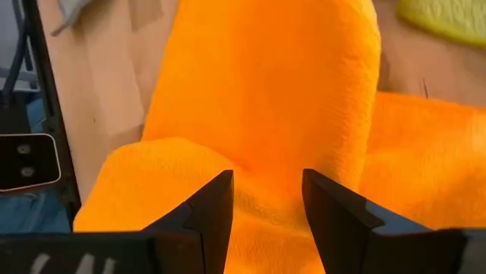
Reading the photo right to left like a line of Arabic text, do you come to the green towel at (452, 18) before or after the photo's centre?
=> before
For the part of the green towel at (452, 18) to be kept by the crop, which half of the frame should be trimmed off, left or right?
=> left
